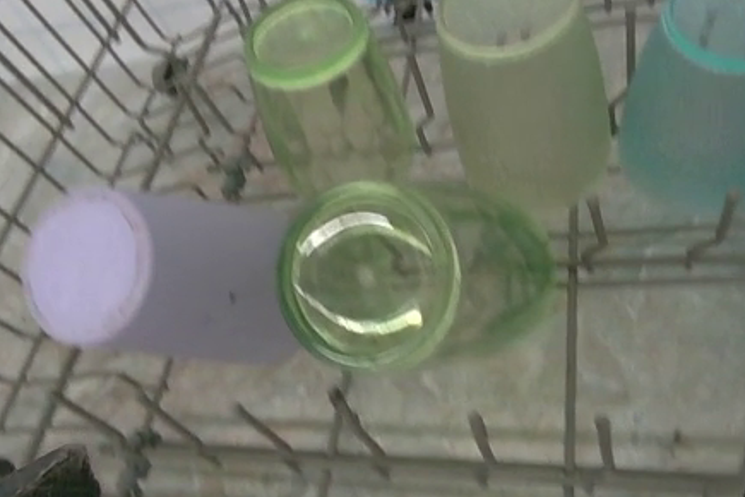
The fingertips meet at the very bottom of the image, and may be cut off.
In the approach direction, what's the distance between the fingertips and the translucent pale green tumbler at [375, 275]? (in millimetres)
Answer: Approximately 122 mm.
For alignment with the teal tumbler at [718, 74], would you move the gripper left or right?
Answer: I'd say right.
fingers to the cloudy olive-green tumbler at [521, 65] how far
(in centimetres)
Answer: approx 19.8 cm
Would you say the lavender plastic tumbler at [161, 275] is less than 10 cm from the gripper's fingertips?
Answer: nope
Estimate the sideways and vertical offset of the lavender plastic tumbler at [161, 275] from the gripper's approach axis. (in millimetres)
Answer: It's 94 mm left and 48 mm down in the gripper's frame.
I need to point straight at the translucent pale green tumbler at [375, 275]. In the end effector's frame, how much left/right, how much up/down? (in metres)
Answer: It's 0.014 m left and 0.034 m down.
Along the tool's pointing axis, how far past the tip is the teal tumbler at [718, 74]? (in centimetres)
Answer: About 17.5 cm along the axis.
